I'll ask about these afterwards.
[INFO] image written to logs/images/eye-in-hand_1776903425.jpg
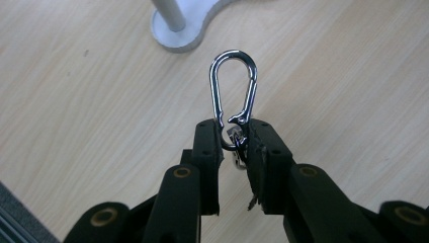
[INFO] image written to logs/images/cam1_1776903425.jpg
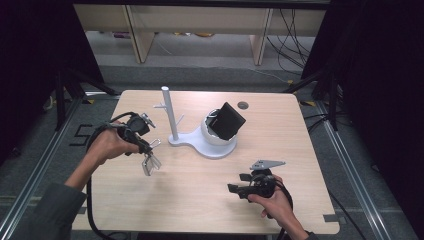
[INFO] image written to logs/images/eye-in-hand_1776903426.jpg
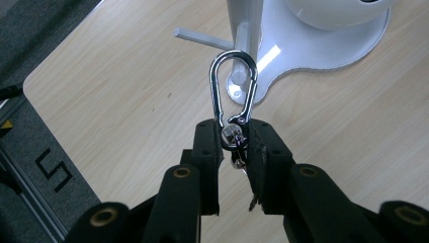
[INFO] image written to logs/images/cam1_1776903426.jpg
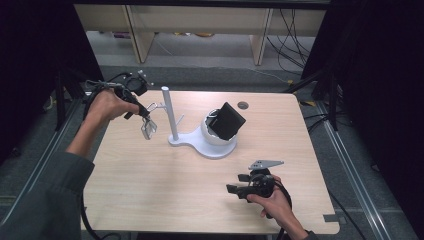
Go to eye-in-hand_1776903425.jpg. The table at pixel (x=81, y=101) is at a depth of 27 cm.
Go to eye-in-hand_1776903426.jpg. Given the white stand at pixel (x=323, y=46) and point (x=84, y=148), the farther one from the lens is point (x=84, y=148).
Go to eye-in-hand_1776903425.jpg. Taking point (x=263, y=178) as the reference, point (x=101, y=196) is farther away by 18 cm.
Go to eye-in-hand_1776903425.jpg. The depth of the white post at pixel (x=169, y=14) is 21 cm.
